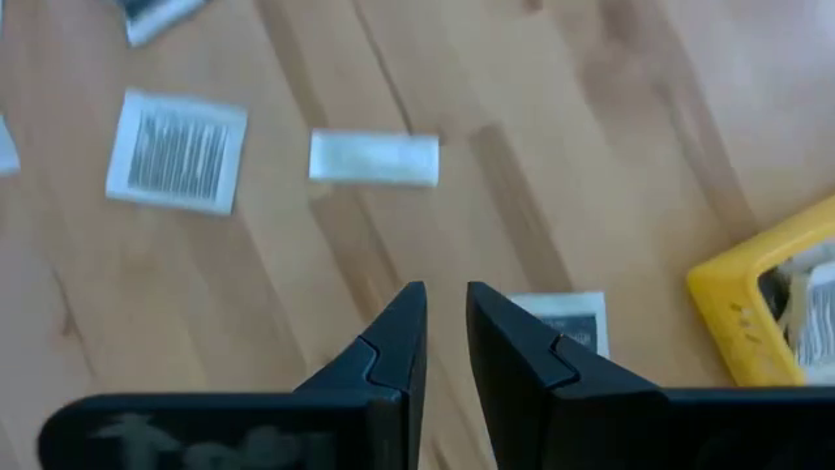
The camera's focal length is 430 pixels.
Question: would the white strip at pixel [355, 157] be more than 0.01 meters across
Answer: Yes

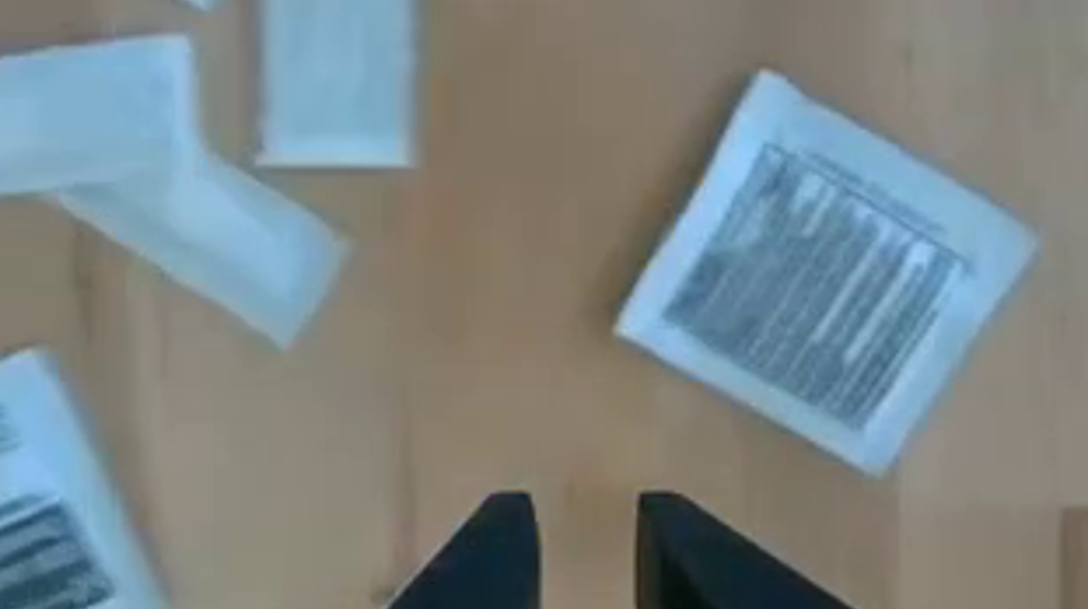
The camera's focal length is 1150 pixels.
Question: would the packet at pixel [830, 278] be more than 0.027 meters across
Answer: Yes

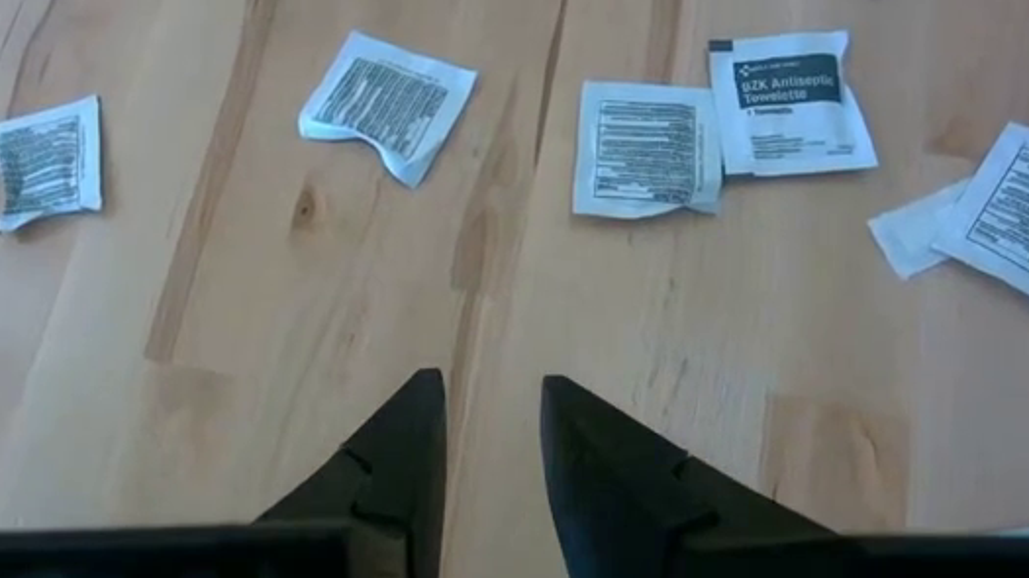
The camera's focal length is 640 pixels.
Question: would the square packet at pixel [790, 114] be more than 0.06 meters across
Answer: No

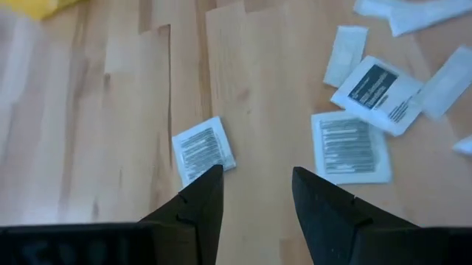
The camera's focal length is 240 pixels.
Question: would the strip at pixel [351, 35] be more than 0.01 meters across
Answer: Yes

